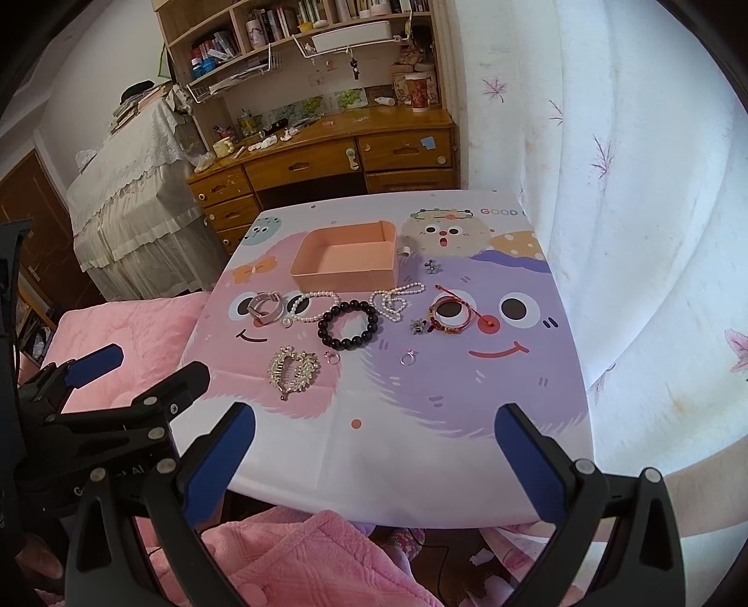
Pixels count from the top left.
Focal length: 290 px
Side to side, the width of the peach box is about 183mm.
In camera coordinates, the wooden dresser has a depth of 889mm.
